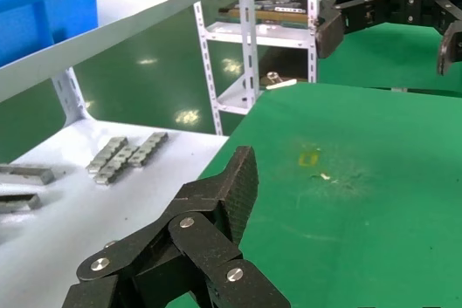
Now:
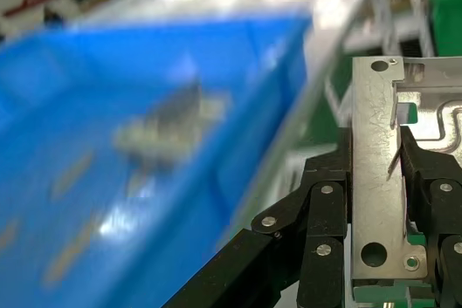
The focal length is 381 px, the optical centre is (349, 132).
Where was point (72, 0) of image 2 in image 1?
out of view
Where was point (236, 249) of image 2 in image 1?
on the gripper
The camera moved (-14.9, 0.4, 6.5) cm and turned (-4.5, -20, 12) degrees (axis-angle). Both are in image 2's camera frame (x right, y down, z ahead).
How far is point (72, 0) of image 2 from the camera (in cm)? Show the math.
In image 1: out of view, so can't triangulate
Estimated depth ≈ 370.5 cm
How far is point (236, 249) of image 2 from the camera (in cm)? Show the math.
In image 1: it moves with the camera, so can't triangulate
Estimated depth ≈ 9.7 cm
